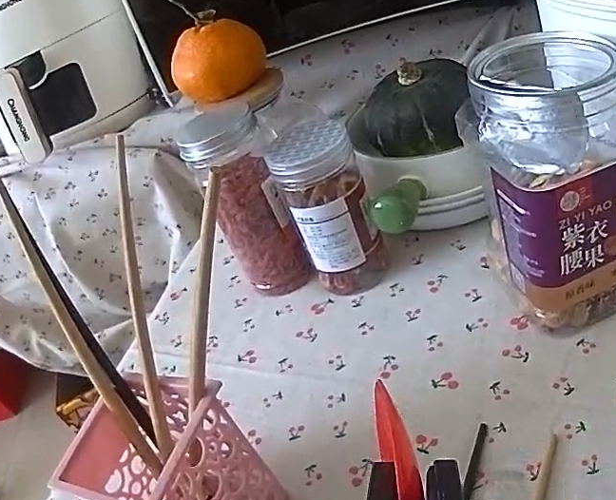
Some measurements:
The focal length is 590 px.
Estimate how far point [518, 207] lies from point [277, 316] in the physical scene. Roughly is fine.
22 centimetres
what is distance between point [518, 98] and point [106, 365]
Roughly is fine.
25 centimetres
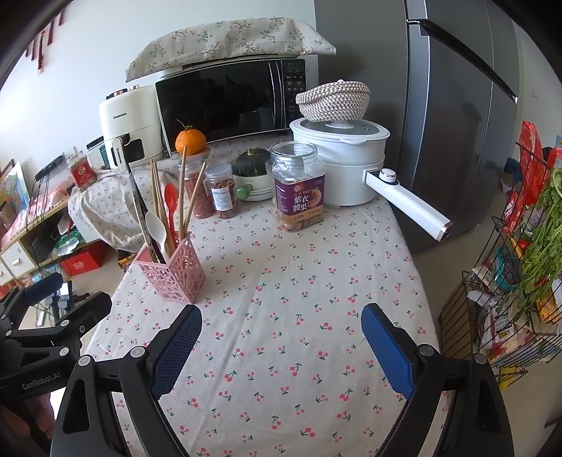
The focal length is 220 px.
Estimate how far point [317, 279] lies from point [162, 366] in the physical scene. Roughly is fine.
31 centimetres
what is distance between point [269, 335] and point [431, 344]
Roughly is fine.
25 centimetres
